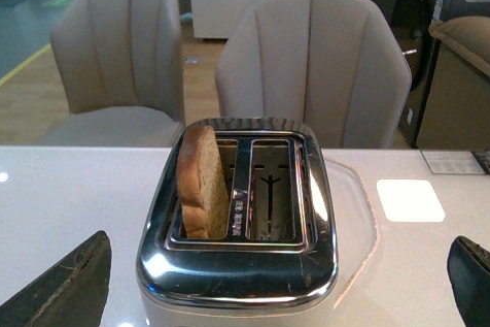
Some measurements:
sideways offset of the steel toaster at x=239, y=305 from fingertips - Left by 12mm.
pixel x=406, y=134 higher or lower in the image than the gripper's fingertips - Higher.
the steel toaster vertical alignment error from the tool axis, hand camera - Down by 146mm.
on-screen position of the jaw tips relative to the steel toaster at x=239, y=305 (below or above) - Above.
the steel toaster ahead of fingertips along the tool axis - 105mm.
